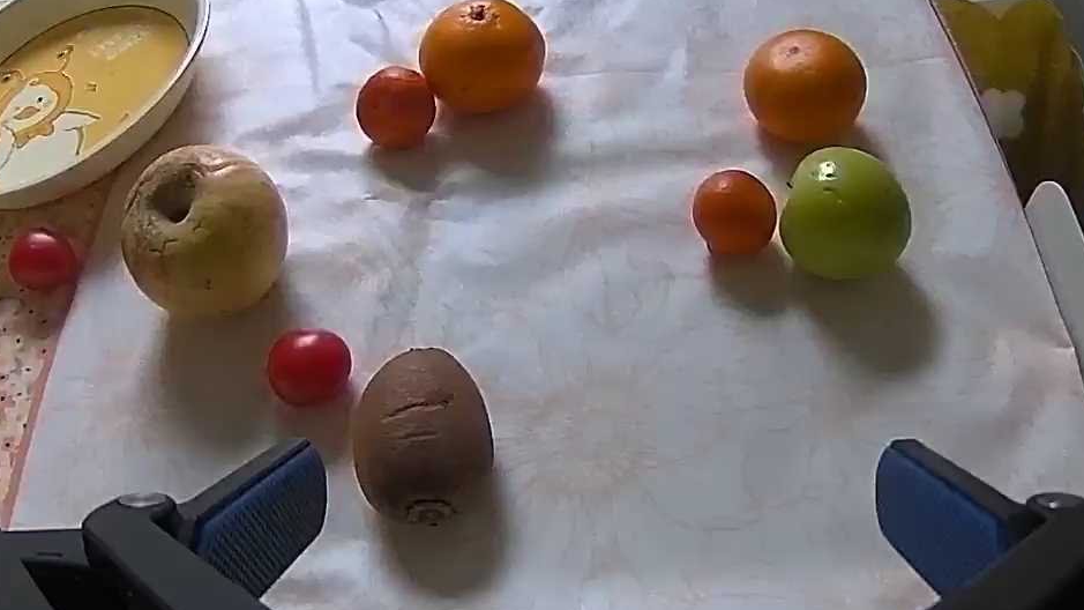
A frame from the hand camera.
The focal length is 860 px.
Prompt: I'm curious how wide the green apple seen at x=849, y=208 is. Answer in millimetres.
Response: Approx. 53 millimetres

Prompt: Can you tell me whether the white bowl or the green apple seen at x=849, y=208 is closer to the camera?
Response: The green apple

